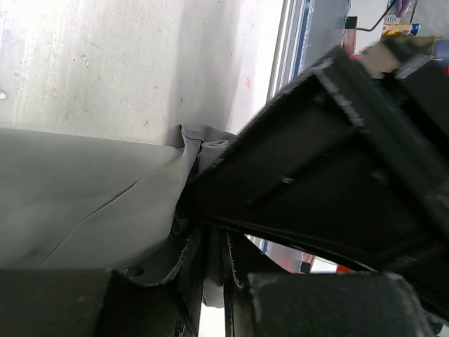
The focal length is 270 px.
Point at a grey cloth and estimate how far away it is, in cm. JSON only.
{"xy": [88, 203], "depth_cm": 8.2}
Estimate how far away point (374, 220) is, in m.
0.080
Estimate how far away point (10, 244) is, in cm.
6.5
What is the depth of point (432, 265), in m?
0.072
